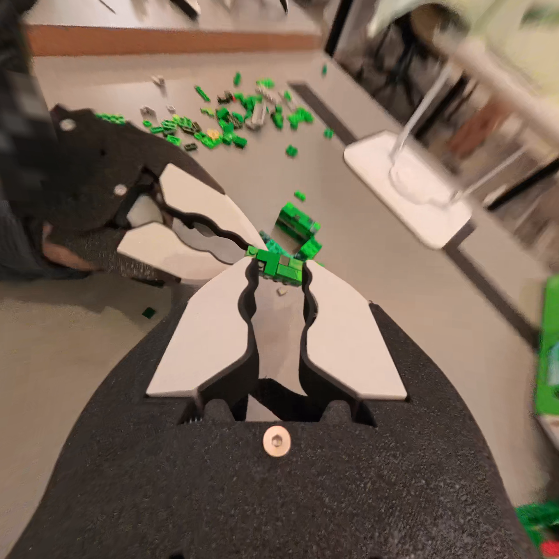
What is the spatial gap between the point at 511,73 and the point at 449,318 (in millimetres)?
283

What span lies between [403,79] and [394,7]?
2344 mm

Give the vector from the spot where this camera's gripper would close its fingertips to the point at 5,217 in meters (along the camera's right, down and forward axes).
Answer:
(-0.181, -0.031, 0.012)

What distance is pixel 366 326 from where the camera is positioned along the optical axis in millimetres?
83

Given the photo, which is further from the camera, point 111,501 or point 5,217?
point 5,217

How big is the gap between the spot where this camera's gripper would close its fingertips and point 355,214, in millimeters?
249

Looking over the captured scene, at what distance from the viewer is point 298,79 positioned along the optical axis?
468 millimetres

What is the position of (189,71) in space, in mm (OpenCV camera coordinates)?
(-146, -339, 382)

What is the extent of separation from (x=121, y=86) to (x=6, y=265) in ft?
0.983

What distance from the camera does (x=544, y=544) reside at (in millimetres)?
199

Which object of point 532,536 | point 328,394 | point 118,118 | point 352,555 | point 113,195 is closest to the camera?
point 352,555

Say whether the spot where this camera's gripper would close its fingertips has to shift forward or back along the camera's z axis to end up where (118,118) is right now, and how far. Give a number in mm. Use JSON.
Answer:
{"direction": "forward", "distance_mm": 144}

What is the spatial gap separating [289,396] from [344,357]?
0.550 ft

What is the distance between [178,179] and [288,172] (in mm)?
225

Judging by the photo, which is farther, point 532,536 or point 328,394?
point 532,536

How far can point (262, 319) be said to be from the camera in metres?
0.240

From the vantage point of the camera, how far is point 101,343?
193 mm

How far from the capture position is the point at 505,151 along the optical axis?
2376 millimetres

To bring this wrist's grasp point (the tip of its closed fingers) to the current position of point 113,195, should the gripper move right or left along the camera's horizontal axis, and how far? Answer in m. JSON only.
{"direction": "left", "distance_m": 0.098}

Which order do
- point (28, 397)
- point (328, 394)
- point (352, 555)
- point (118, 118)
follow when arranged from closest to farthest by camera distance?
point (352, 555) < point (328, 394) < point (28, 397) < point (118, 118)

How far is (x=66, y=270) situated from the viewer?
19.4 cm

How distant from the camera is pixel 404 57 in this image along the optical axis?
1.801 metres

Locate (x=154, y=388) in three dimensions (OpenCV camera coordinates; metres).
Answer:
(-0.034, 0.029, 0.063)

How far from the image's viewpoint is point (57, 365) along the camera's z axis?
17.9cm

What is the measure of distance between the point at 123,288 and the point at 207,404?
0.663 feet

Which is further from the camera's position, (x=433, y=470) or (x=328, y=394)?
(x=328, y=394)

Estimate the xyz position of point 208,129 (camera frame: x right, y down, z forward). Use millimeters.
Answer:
(-103, -215, 337)
